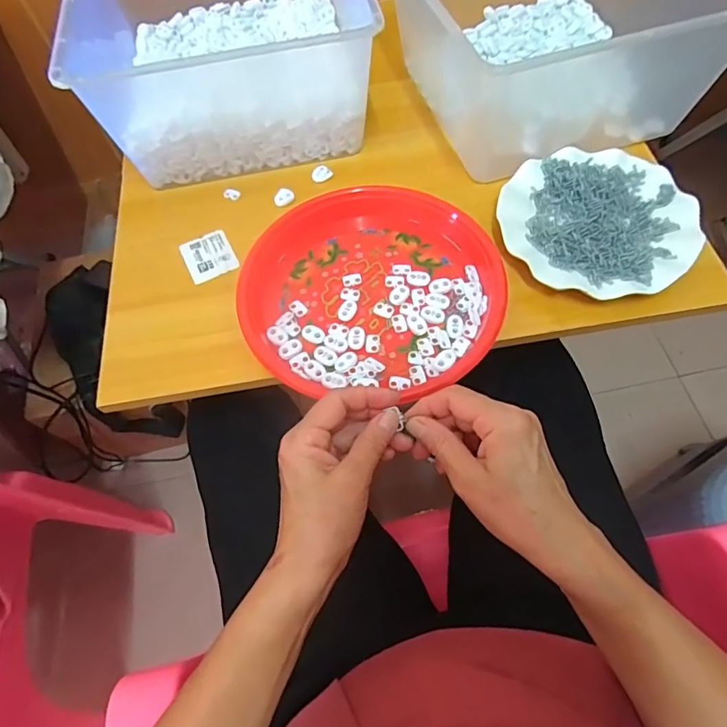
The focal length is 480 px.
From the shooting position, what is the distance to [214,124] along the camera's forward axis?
48.8 centimetres

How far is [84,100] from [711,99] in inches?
42.38

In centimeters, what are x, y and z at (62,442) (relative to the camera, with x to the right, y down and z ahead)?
(-49.9, 13.0, 80.0)

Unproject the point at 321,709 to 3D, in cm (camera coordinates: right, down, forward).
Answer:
(-3.0, 24.5, 34.2)

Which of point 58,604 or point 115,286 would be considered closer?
point 115,286

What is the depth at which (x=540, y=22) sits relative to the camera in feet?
1.948

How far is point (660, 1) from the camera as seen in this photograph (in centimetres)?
53.0

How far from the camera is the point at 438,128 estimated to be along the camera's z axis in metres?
0.565

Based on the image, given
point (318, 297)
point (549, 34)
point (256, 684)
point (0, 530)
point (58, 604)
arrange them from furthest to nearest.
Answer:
point (58, 604) > point (549, 34) > point (0, 530) > point (318, 297) > point (256, 684)

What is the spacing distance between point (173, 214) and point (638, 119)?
52.3cm

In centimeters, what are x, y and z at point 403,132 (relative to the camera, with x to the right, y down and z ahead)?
(4.7, -27.2, 57.0)

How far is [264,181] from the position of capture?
538 mm

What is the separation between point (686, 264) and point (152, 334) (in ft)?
1.606

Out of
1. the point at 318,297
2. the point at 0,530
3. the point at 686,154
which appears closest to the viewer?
the point at 318,297

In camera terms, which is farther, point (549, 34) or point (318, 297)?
point (549, 34)

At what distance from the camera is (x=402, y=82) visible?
0.596 meters

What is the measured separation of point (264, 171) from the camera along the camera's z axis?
1.788 feet

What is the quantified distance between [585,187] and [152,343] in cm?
45.2

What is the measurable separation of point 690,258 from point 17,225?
50.41 inches

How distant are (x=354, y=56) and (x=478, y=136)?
0.198 meters

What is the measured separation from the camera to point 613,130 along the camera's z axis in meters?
0.536

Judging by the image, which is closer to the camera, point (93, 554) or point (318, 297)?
point (318, 297)

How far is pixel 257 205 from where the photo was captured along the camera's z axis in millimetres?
524
